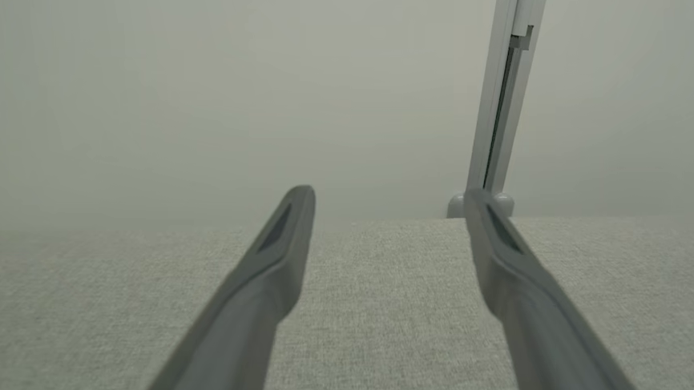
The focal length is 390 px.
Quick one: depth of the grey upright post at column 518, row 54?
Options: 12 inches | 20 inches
20 inches
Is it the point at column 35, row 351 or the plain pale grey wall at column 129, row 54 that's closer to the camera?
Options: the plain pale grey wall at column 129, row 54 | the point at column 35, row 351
the point at column 35, row 351
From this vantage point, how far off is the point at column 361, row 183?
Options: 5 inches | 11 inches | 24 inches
24 inches
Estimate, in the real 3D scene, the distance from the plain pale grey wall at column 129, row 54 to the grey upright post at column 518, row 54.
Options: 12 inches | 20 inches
20 inches
